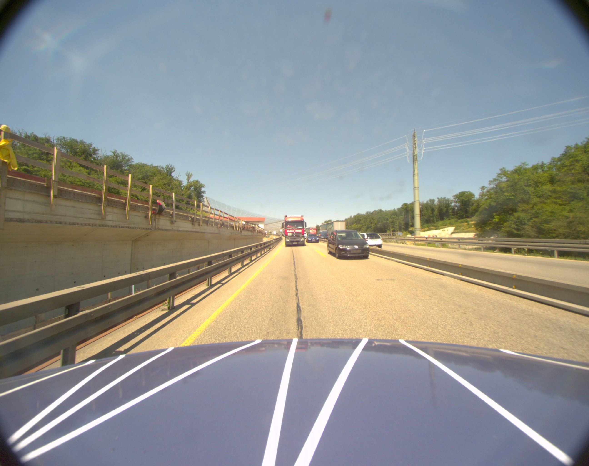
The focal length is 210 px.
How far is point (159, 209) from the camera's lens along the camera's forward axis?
10.6 m

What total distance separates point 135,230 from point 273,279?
704cm

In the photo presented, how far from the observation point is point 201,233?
1658 centimetres

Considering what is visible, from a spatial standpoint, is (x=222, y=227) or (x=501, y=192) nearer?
(x=222, y=227)

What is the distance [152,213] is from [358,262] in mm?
11142

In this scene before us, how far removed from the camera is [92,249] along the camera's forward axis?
850 centimetres

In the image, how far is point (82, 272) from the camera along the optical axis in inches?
319

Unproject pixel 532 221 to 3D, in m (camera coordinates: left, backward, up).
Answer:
(-48.42, -42.26, 2.93)

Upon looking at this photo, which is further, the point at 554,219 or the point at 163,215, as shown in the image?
the point at 554,219

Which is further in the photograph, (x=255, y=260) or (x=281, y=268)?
(x=255, y=260)

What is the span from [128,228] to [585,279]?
16512mm

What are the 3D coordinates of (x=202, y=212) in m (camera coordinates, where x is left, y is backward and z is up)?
(7.27, -16.14, 1.76)

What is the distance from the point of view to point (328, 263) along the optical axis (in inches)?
434

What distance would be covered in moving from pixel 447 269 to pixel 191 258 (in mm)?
16974

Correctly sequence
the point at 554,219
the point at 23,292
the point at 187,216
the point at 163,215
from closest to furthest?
1. the point at 23,292
2. the point at 163,215
3. the point at 187,216
4. the point at 554,219

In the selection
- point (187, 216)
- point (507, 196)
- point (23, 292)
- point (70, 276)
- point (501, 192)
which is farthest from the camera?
point (501, 192)

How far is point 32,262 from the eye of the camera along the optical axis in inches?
259

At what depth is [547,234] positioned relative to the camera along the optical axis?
123 feet

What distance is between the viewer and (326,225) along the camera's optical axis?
52.2 metres

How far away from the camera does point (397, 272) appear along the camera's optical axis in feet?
26.5

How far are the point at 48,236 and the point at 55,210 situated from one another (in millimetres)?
857

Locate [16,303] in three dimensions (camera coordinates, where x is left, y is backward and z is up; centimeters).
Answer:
(835, -618, -204)

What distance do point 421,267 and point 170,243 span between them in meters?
14.6
